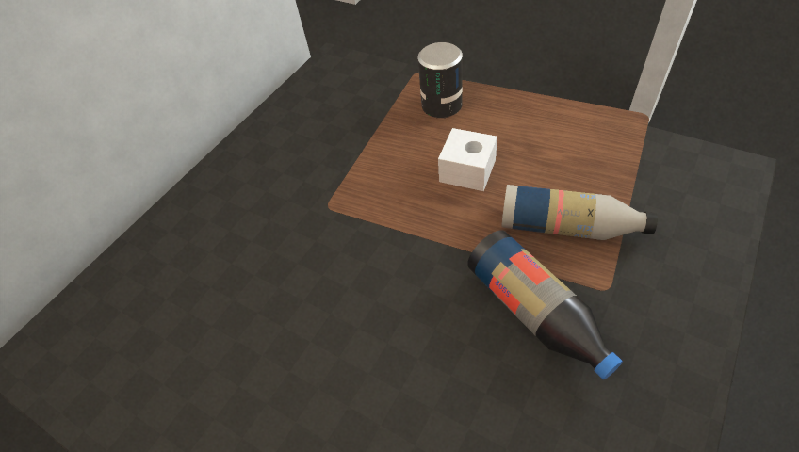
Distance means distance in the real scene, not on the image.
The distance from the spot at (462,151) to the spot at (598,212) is 22.0 cm.
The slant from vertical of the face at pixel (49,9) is 0°.
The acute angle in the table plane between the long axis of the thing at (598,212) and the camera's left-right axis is 14°.
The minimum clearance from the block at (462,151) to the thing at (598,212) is 4.0 cm.
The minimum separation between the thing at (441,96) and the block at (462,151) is 8.3 cm.
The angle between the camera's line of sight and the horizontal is 52°.
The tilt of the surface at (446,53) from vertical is 90°.
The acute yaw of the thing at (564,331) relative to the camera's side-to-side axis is 55°.
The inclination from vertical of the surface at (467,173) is 0°.
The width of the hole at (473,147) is 2.8 cm.
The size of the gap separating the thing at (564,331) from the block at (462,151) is 11.7 cm.
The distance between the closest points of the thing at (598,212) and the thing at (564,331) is 2.6 cm.
